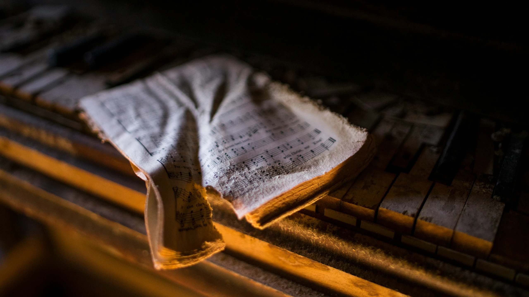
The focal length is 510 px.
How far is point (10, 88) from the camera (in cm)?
56.7
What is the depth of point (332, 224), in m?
0.42
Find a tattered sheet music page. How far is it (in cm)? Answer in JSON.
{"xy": [222, 150], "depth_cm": 42.5}
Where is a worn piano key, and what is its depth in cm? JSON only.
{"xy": [375, 172], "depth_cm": 42.5}
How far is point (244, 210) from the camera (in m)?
0.37
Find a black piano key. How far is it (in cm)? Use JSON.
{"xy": [454, 150], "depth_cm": 44.0}
